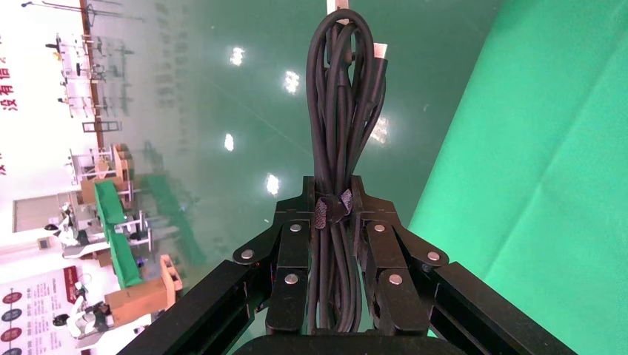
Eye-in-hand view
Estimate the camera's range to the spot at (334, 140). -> 15.0 centimeters
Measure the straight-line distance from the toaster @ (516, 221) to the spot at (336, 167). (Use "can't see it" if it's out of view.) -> can't see it
